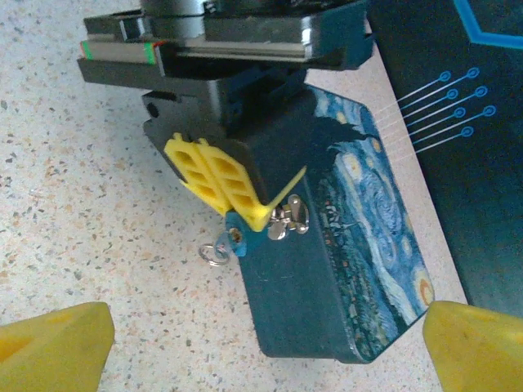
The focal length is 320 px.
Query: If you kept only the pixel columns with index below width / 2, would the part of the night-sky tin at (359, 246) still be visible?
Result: no
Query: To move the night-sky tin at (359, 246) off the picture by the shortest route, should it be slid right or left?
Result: right
